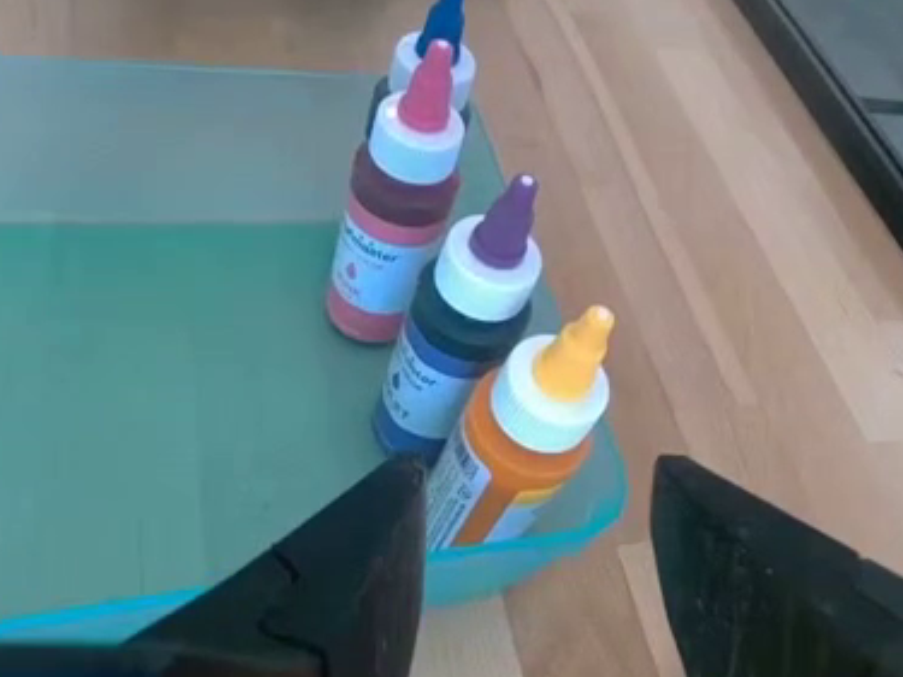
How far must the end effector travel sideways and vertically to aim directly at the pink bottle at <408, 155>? 2.7 centimeters to the left / 3.4 centimeters up
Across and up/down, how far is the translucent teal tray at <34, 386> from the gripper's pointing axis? 15.2 centimeters to the left / 3.9 centimeters down
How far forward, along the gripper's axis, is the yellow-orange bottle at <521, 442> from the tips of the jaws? 8.4 centimeters
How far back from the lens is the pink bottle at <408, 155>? 23.4 centimeters
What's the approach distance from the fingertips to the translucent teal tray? 14.3 centimeters
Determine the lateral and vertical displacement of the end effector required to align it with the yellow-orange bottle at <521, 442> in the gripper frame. 0.4 centimeters to the right / 3.0 centimeters down
